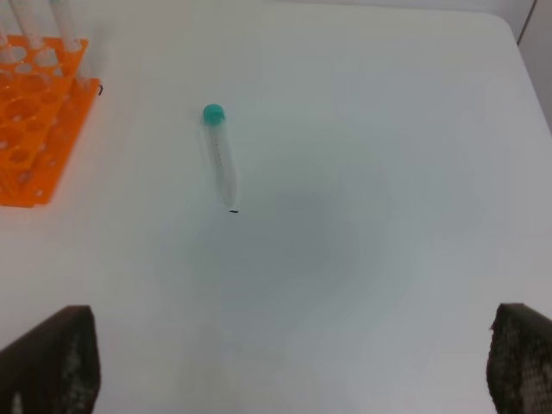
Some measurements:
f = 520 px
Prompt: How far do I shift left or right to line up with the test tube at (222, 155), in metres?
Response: left: 0.055m

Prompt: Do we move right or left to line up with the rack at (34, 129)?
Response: left

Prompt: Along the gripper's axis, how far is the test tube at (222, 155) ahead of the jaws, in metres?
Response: about 0.402m

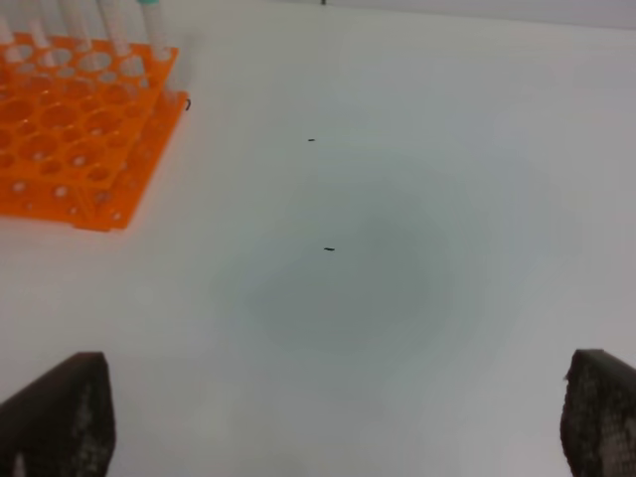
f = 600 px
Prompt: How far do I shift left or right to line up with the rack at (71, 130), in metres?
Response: left: 0.202m

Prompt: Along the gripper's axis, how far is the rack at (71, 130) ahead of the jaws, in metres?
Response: about 0.389m

